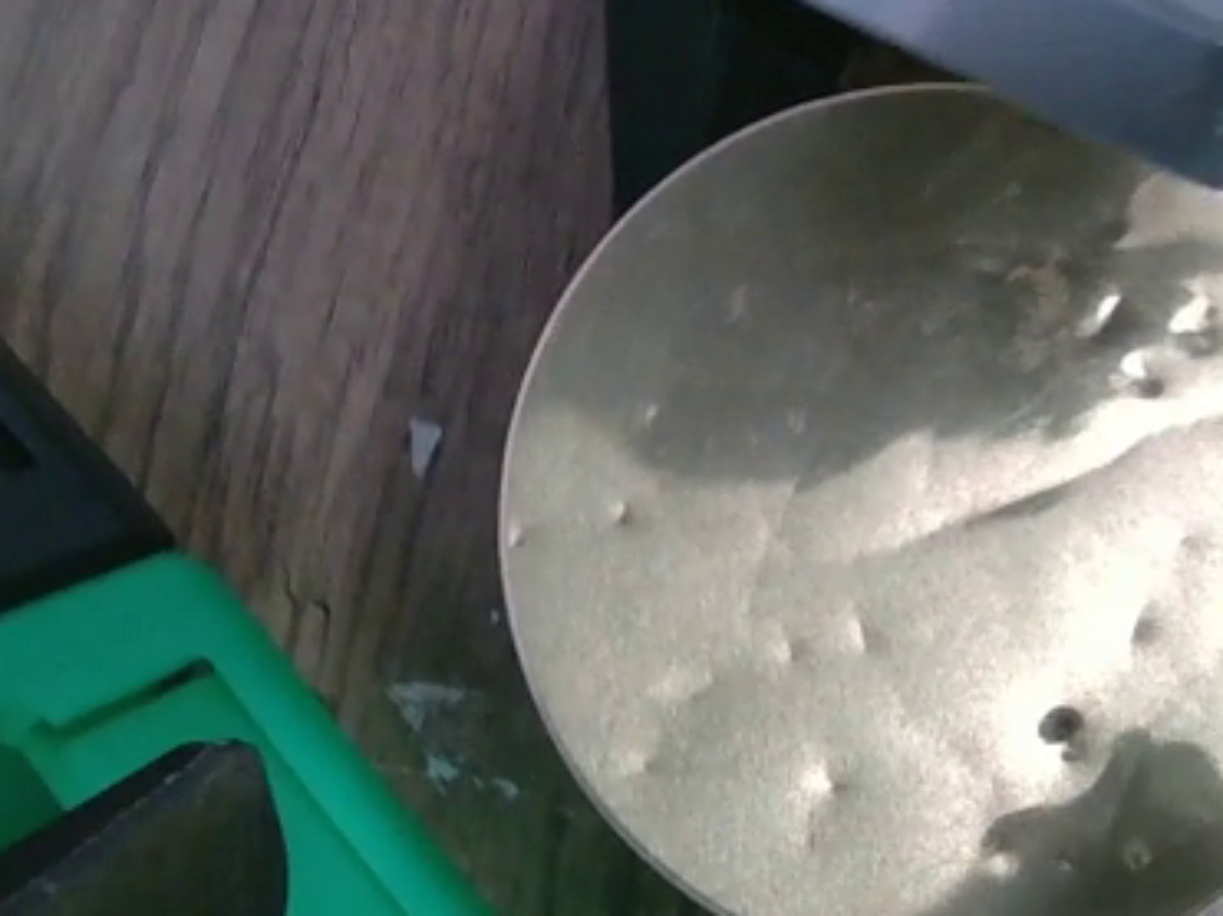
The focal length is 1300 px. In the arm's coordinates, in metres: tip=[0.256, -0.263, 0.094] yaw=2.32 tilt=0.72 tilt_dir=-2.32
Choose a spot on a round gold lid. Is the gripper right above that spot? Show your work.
Round gold lid: at (951, 492)
Where the gripper would land: (833, 798)
Gap right in the picture ≈ 0.011 m
Gap up in the picture ≈ 0.028 m
Picture right, in the arm's axes = (cos(yaw), sin(yaw)) = (cos(2.32), sin(2.32)) = (-0.681, 0.732)
Picture up, in the arm's axes = (-sin(yaw), cos(yaw)) = (-0.732, -0.681)
Move = gap right × picture right + gap up × picture up = 0.011 × (-0.681, 0.732) + 0.028 × (-0.732, -0.681) = (-0.028, -0.011) m
Goal = tip + move = (0.256, -0.263) + (-0.028, -0.011) = (0.228, -0.274) m
Length of the move = √((-0.028)² + (-0.011)²) = 0.030 m
Lined up (within 0.02 m)? 0.030 ≥ 0.02, so no
